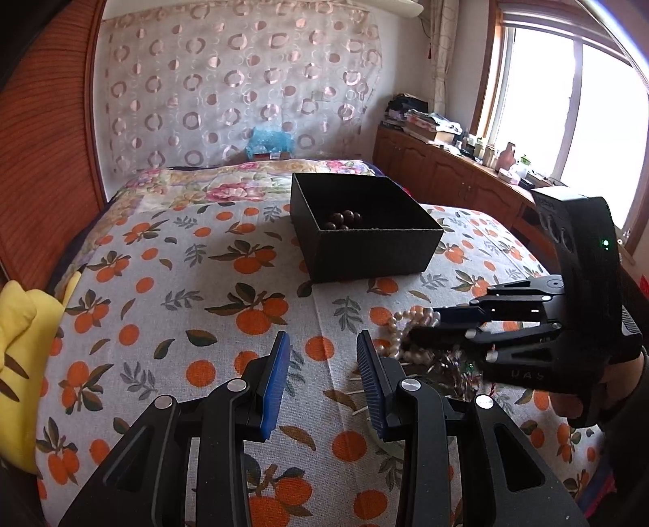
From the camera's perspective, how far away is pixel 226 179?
1.108 metres

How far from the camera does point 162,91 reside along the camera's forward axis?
3.849 feet

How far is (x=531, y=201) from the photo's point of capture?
0.917m

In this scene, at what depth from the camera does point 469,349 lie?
0.433 ft

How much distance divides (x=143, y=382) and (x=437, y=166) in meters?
1.848

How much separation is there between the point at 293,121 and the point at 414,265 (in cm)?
201.2

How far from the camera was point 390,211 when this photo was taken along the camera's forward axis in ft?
0.995

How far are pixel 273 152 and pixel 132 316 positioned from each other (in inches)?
74.36

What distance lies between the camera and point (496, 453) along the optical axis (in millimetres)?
41

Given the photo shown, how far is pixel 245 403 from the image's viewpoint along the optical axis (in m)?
0.072

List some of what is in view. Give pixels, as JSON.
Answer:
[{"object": "yellow cloth", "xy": [20, 345]}]

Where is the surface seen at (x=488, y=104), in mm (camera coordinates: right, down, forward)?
(1312, -1368, 1302)

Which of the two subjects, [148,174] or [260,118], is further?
[260,118]

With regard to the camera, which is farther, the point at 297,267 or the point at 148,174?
the point at 148,174

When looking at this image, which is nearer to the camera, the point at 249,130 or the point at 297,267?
the point at 297,267

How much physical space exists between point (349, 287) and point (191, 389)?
0.158 meters

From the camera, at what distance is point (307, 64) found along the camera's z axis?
1.440m

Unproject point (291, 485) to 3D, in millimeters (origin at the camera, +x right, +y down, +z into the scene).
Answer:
(-19, 119, 104)
